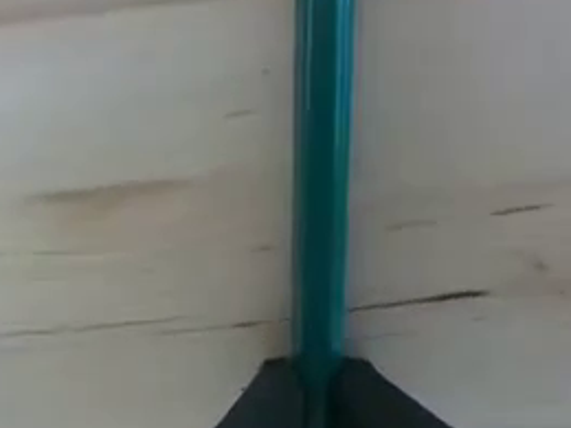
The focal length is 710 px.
Query: thin teal-green pencil visible? (Y/N)
Result: Y
Query: depth of the surface at <462, 356>
Use millimeters.
Result: 102 mm
